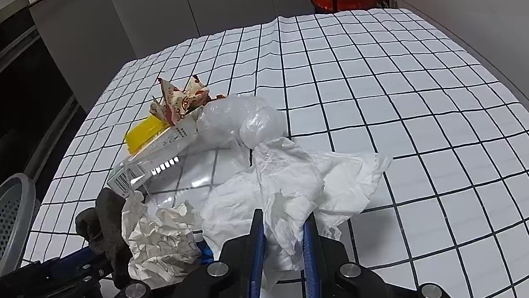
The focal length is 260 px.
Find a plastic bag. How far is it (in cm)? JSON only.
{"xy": [246, 120], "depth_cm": 23.1}
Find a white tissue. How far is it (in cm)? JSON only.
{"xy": [160, 238], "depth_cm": 15.4}
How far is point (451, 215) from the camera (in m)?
0.175
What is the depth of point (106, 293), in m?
0.176
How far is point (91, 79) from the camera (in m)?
0.767
